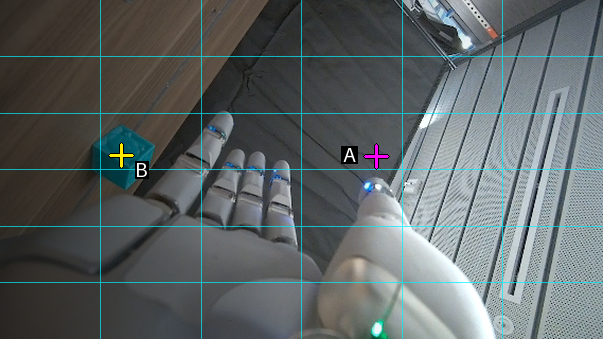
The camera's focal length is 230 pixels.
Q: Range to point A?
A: That's 1.10 meters.
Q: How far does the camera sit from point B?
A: Maybe 0.31 meters.
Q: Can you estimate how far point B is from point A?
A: Estimated: 0.99 meters.
